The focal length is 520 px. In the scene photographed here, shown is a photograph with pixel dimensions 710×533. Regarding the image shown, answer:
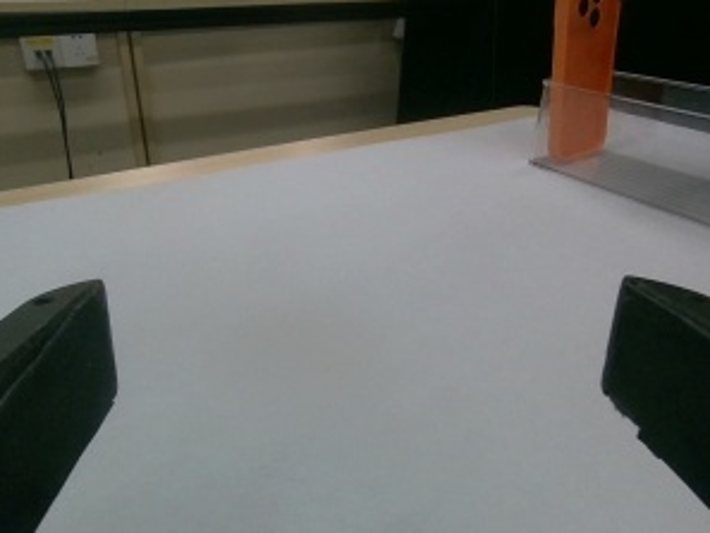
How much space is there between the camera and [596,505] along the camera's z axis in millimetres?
187

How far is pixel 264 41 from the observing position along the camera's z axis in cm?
155.3

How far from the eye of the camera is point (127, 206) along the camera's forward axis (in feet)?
1.220

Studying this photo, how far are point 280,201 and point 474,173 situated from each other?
0.179 meters

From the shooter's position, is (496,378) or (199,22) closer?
(496,378)

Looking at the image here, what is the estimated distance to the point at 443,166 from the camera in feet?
1.558

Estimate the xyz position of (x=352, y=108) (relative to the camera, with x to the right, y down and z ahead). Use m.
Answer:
(-0.013, -0.568, 1.874)

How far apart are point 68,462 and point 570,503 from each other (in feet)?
0.563

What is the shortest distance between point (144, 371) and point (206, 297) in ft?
0.205

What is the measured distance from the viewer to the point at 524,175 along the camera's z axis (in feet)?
1.522

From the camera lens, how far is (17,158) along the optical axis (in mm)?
1256

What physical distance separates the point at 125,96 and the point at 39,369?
1.506 meters

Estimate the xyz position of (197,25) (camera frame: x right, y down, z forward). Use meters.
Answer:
(-0.396, -0.605, 1.262)

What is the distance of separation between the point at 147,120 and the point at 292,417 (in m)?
1.437

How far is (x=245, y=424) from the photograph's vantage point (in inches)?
8.07

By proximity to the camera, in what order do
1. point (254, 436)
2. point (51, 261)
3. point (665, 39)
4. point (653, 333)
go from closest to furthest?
1. point (653, 333)
2. point (254, 436)
3. point (51, 261)
4. point (665, 39)

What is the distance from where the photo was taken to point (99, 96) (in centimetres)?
132.4

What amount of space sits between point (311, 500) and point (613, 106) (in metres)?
0.389

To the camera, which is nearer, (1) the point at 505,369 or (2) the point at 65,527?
(2) the point at 65,527

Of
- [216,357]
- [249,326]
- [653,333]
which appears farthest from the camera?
[249,326]

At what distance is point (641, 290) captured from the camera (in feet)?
0.295

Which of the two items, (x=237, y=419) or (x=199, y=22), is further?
(x=199, y=22)

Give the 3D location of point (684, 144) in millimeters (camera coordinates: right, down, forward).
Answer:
(242, -90, 404)
